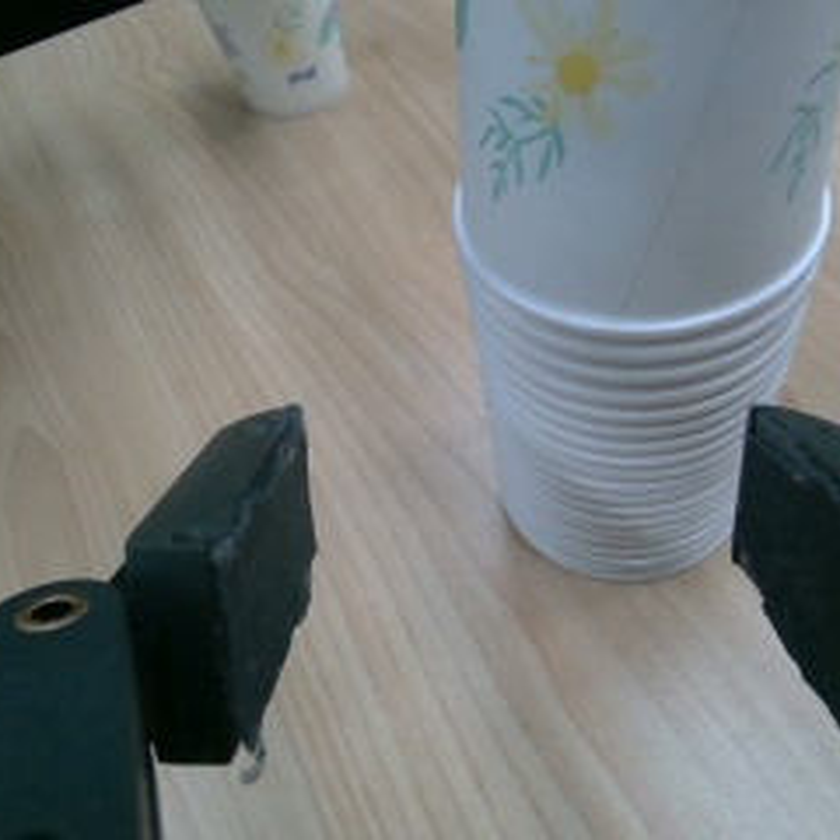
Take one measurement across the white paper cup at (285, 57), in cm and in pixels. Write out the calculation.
True span ≈ 5.6 cm
Edges: (225, 57), (344, 57)
Span in the image = 344 - 225 = 119 px
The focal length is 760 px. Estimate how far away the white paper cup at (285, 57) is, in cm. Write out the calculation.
Depth = focal length × true span / span in the image = 760 × 5.6 / 119 = 35.8 cm
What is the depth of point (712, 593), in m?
0.206
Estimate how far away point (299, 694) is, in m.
0.205
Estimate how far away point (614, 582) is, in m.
0.212
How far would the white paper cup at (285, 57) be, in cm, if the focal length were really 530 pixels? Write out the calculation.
Depth = focal length × true span / span in the image = 530 × 5.6 / 119 = 24.9 cm
